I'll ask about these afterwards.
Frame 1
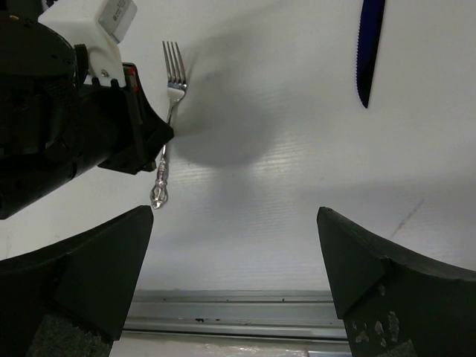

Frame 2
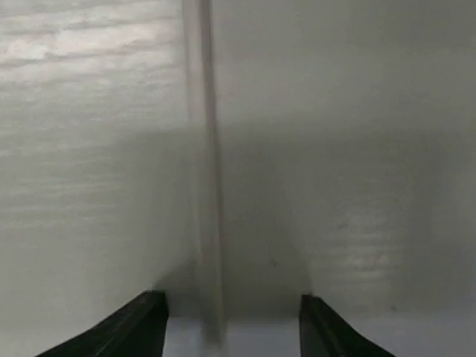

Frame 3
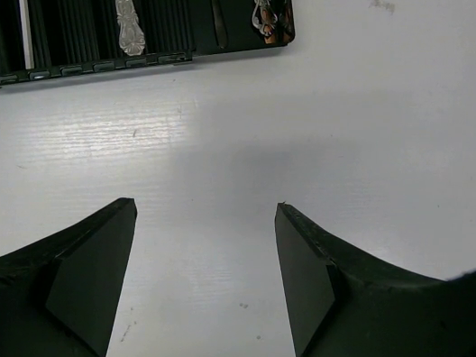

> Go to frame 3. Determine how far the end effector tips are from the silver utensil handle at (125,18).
0.252 m.
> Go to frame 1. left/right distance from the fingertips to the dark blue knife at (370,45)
Right: 0.125 m.
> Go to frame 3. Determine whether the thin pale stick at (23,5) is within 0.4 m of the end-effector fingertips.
Yep.
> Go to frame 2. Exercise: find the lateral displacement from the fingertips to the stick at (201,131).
Left: 0.006 m.
